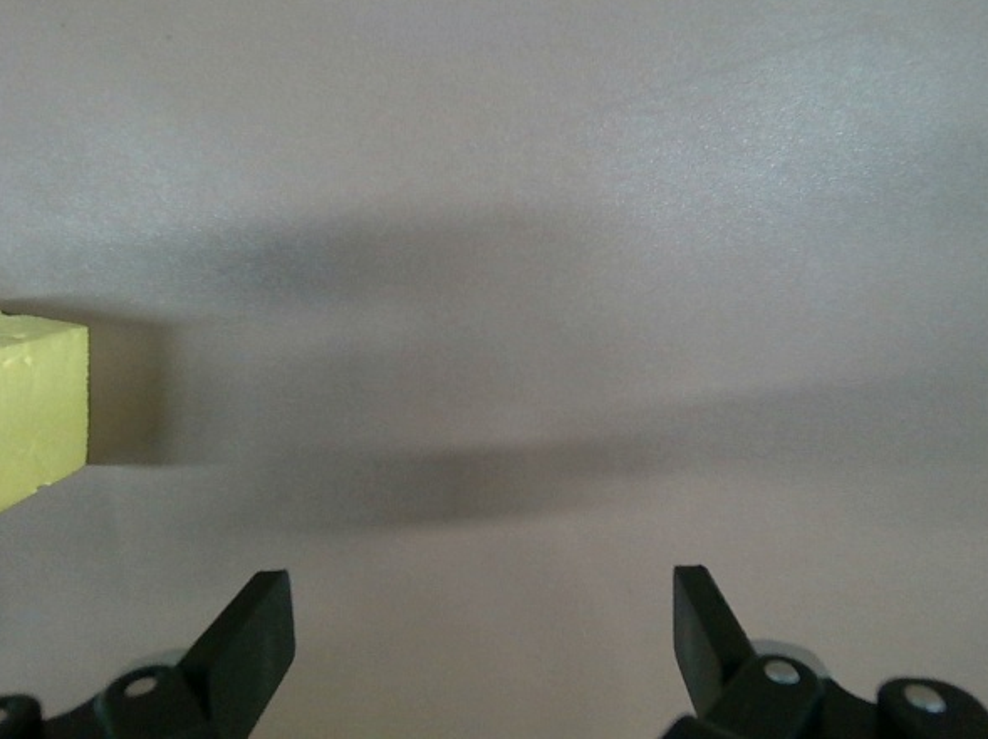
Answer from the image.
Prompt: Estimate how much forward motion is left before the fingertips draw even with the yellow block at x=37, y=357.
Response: Looking down the gripper's axis, the fingertips are behind the yellow block by 0.070 m.

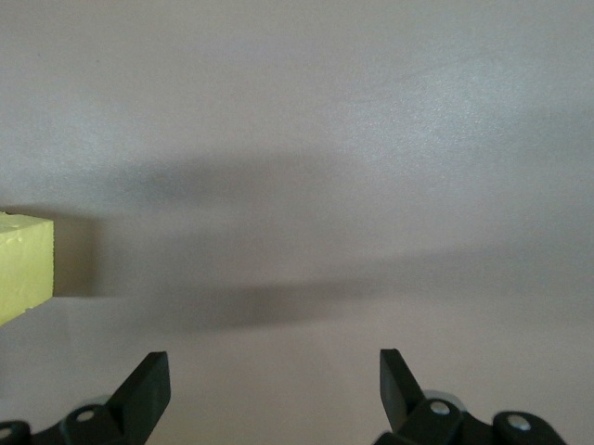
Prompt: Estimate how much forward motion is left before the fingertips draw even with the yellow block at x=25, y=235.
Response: Looking down the gripper's axis, the fingertips are behind the yellow block by 0.070 m.

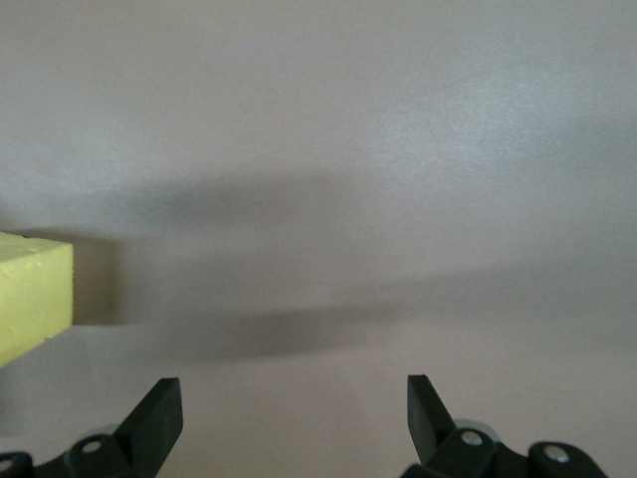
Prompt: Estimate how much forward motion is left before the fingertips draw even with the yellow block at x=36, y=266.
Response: Looking down the gripper's axis, the fingertips are behind the yellow block by 0.066 m.

